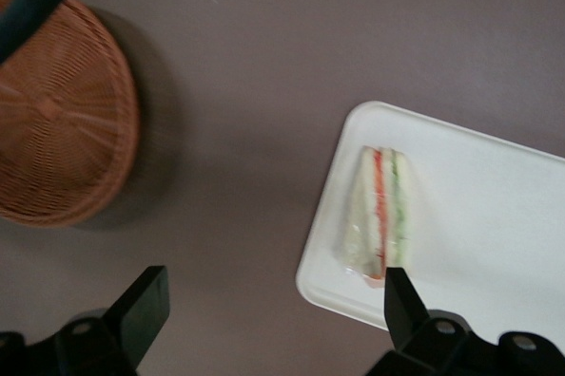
Looking at this photo, what's the depth of the sandwich located at (378,227)? Approximately 17.3 in.
Camera-to-tray located at (495,234) range? Approximately 16.6 in.
Sideways adjustment for the sandwich located at (378,227)? Right by 3.9 in.
